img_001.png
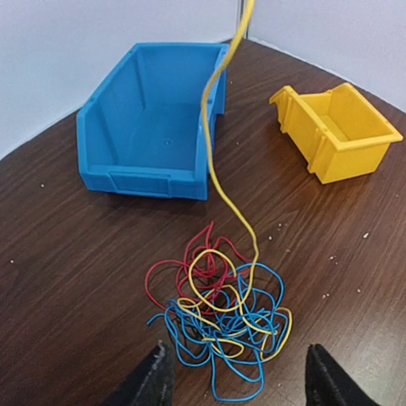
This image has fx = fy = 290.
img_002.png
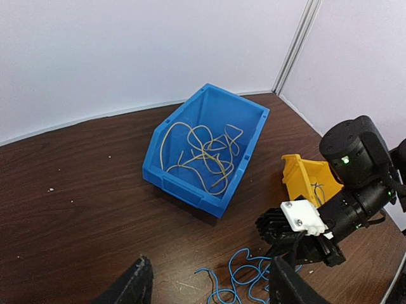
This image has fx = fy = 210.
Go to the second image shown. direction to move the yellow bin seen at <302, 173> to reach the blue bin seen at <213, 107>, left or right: left
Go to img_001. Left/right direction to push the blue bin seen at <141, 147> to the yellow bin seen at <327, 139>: right.
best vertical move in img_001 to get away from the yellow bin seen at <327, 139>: down
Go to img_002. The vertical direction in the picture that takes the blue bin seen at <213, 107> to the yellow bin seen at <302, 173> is down.
